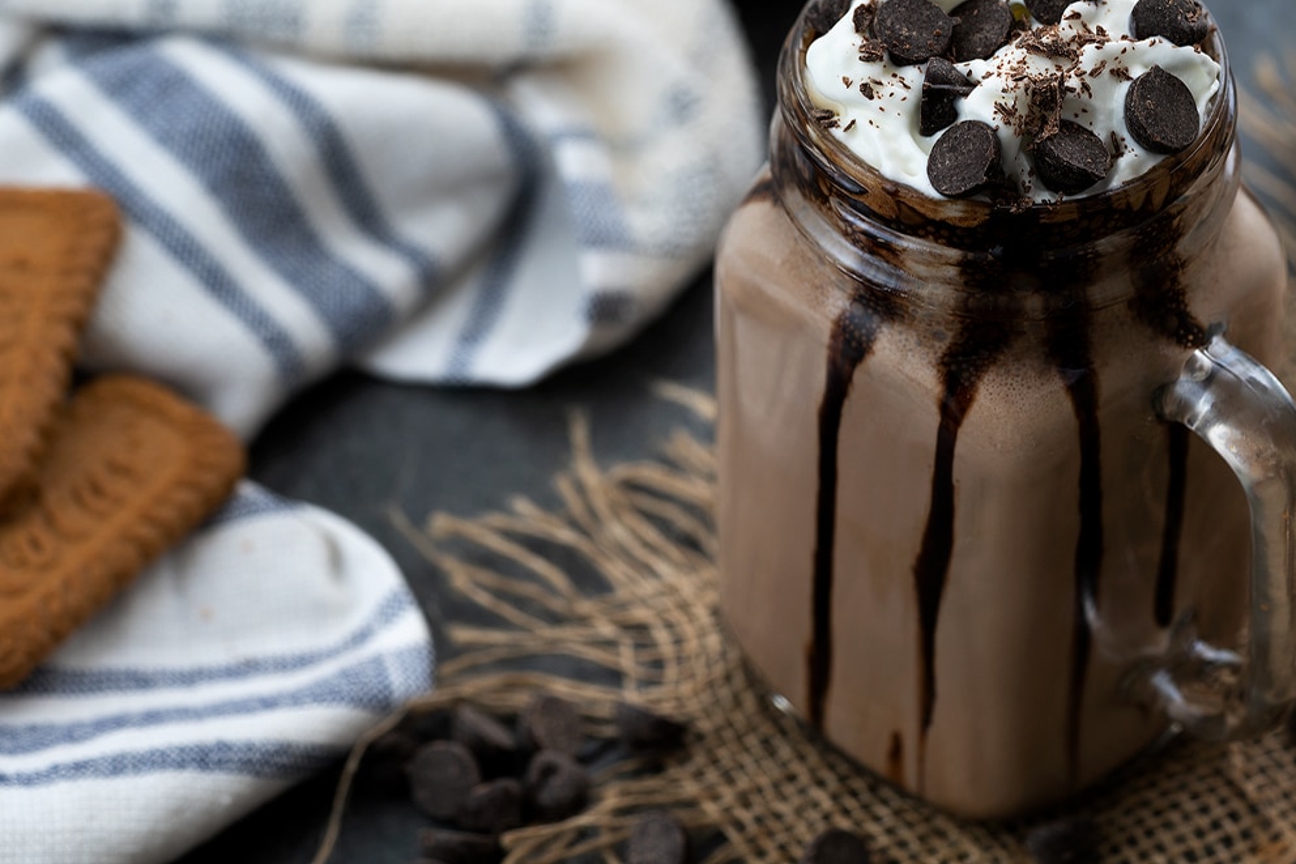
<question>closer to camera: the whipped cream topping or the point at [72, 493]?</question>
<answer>The whipped cream topping</answer>
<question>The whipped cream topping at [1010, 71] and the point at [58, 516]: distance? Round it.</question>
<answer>23 centimeters</answer>
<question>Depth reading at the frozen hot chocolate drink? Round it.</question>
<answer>43 centimeters</answer>
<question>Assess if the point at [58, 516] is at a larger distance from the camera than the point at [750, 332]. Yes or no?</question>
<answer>Yes</answer>
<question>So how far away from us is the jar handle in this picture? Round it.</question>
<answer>44 centimeters</answer>
